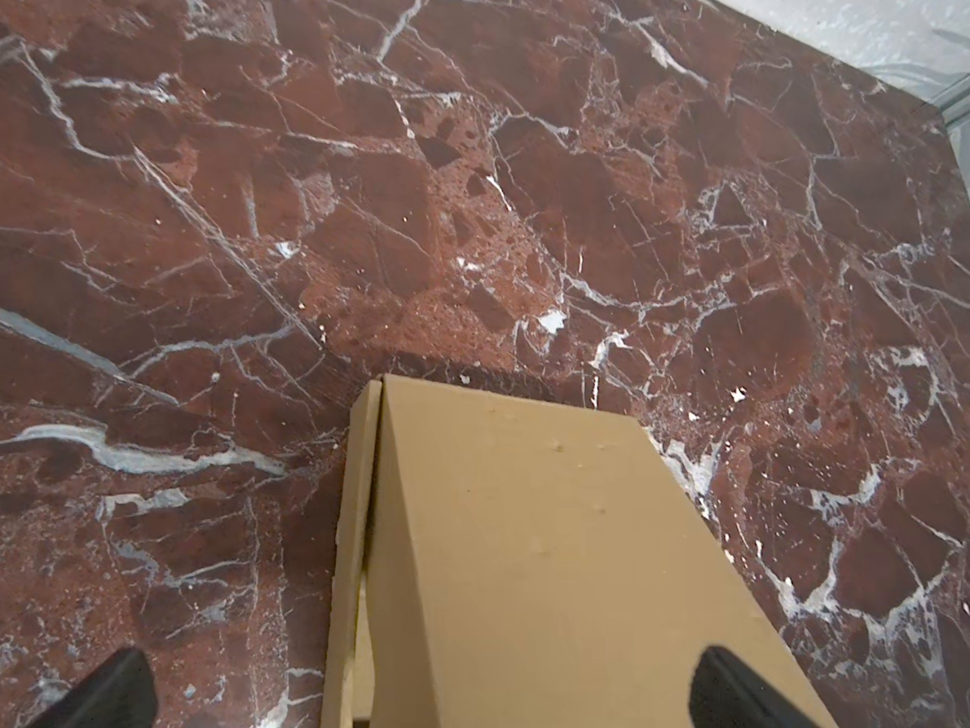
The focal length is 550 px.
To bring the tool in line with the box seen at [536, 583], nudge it right.
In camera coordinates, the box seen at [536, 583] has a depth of 191 millimetres.
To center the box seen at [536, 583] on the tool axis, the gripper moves 41 millimetres to the right and 60 millimetres down.
